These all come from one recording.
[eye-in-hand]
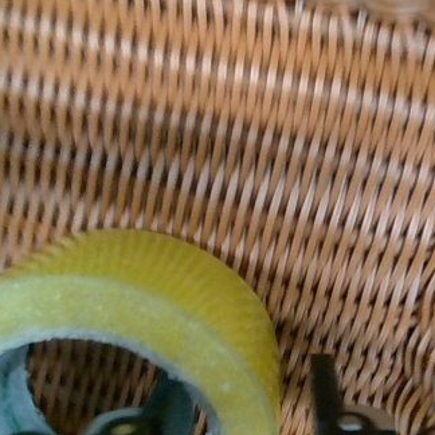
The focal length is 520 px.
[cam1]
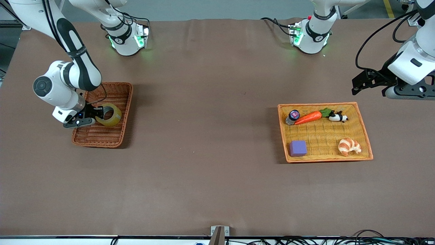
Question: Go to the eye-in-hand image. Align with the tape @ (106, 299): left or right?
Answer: The lateral correction needed for the tape @ (106, 299) is to the left.

